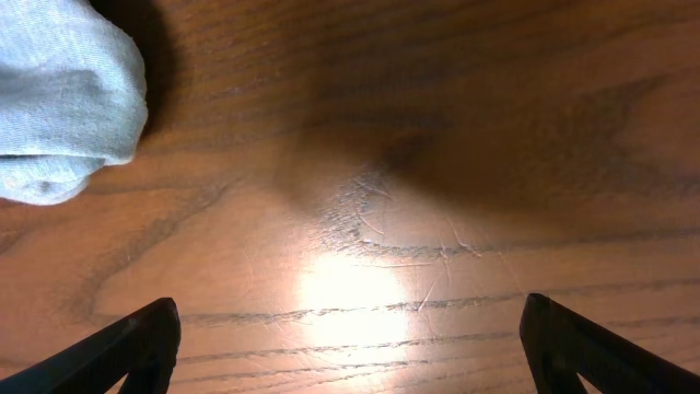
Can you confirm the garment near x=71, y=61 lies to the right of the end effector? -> No
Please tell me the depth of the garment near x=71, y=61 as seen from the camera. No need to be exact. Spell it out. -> Thirteen centimetres
